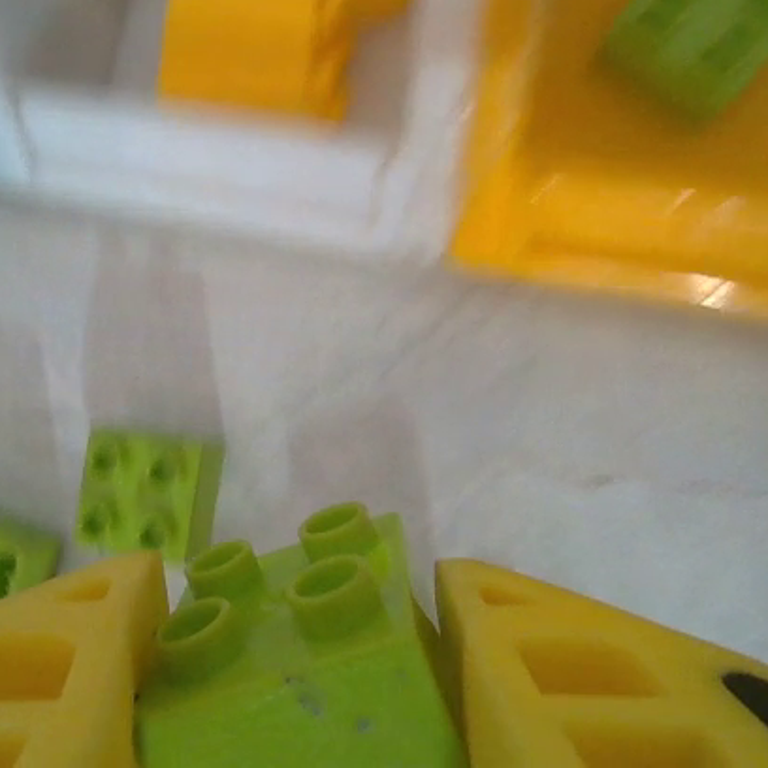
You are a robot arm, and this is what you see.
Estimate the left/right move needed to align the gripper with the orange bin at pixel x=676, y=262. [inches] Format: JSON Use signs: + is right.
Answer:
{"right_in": 2.9}
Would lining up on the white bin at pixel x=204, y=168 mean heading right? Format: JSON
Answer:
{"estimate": false}
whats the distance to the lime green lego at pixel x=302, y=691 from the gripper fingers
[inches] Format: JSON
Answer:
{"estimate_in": 1.1}
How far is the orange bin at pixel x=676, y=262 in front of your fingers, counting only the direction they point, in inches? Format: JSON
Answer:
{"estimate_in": 2.6}
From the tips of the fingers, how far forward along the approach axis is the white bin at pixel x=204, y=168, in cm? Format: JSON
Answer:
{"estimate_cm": 10.1}
